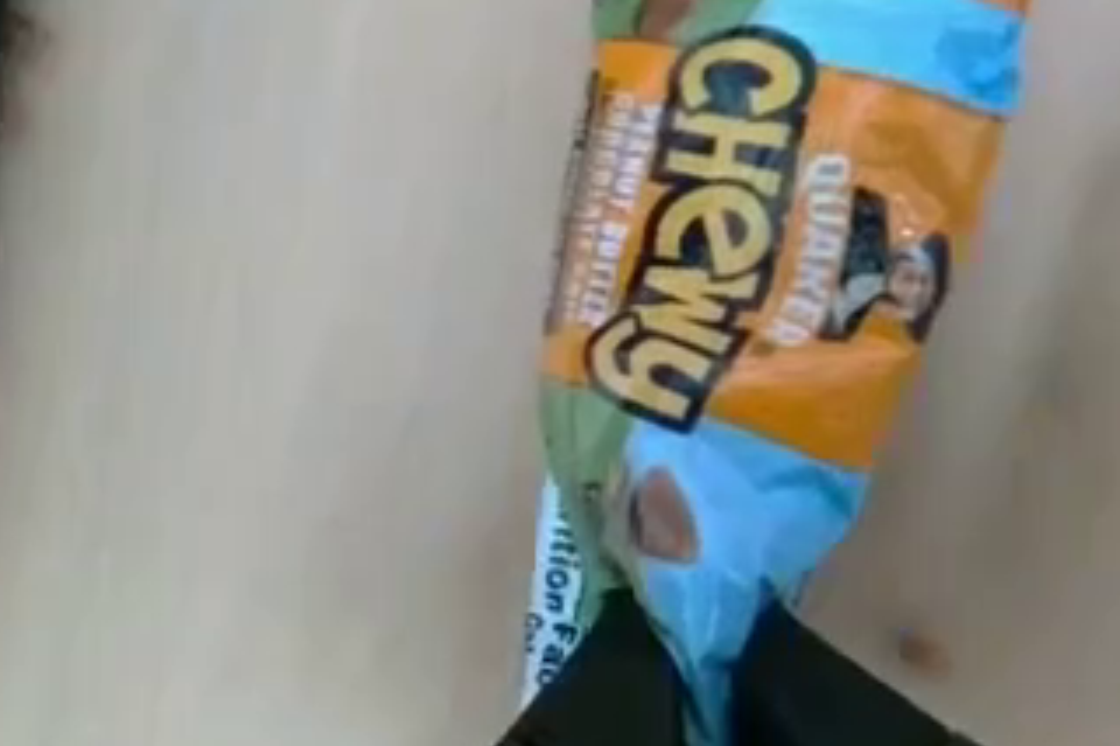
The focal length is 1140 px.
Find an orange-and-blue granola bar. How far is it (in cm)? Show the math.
Location: (792, 169)
Edge pixels: (540, 378), (890, 431)
Size in the image = √((890 − 540)² + (431 − 378)²) = 354 px
Physical size ≈ 3.0 cm
Depth = focal length × physical size / size in the image = 1140 × 3.0 / 354 = 9.7 cm
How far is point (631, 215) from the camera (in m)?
0.093
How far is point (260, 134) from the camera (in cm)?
11.0
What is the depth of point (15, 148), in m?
0.114
